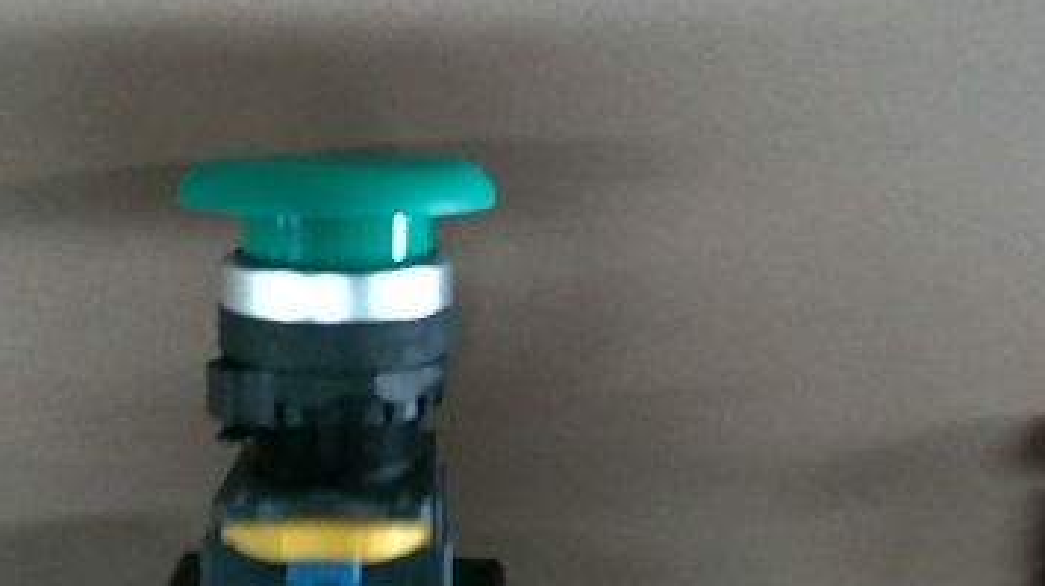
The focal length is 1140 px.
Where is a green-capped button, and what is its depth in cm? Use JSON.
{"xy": [319, 210], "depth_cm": 12.3}
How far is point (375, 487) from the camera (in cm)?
12.4
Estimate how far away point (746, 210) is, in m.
0.160
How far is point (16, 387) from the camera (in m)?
0.163
